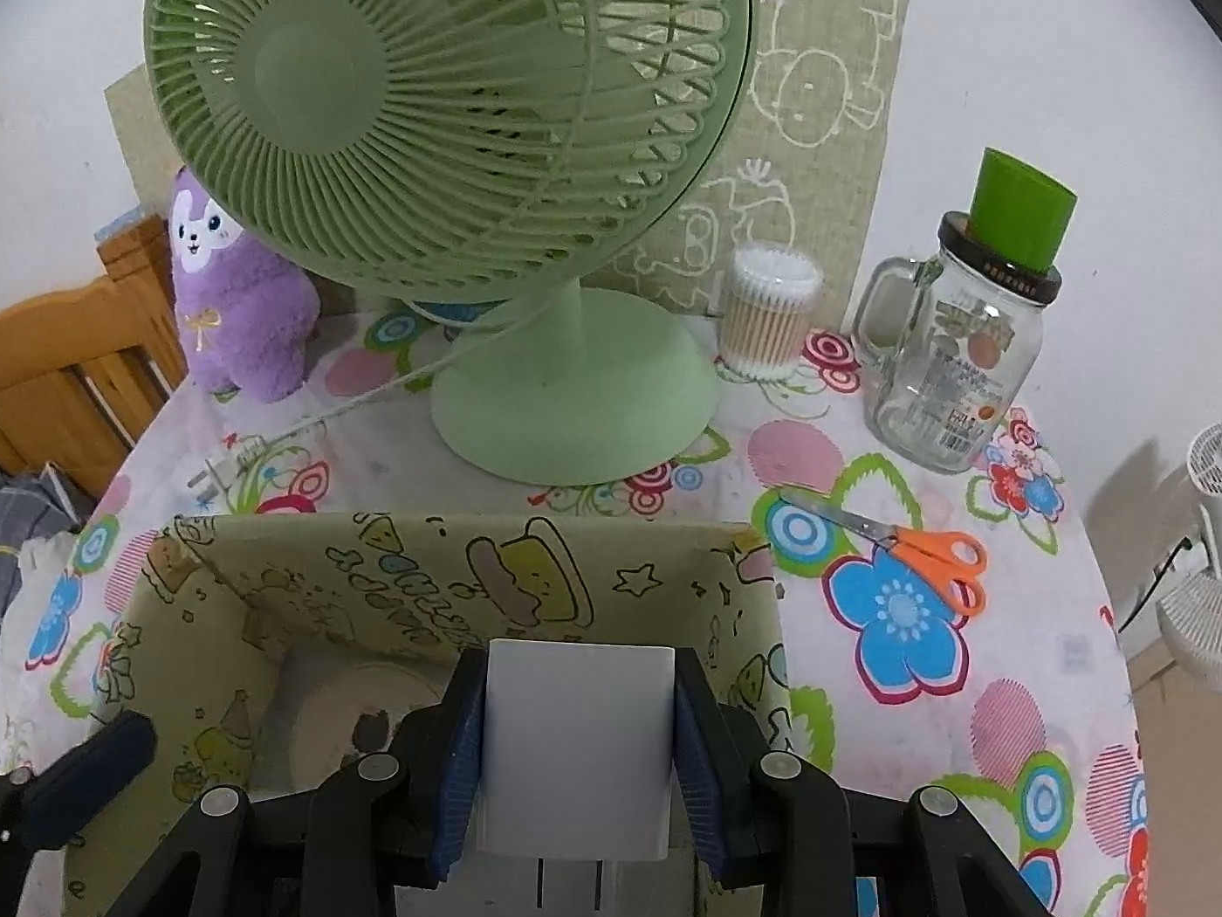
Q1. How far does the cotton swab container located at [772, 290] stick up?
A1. It's 0.074 m tall.

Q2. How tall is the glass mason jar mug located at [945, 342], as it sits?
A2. Its top is 0.134 m up.

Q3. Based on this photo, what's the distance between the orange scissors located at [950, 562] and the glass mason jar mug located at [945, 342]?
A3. My estimate is 0.117 m.

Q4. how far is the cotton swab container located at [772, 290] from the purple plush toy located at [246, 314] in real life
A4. Around 0.335 m.

